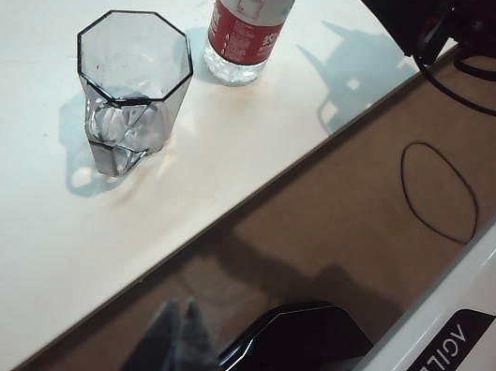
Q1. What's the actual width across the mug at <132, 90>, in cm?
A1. 7.0

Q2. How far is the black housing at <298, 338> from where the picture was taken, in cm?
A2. 81.1

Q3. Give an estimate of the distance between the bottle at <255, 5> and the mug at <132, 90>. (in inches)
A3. 5.6

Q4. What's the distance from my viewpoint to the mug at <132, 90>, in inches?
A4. 15.7

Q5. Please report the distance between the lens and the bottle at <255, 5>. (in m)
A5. 0.331

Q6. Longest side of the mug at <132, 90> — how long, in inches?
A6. 4.5

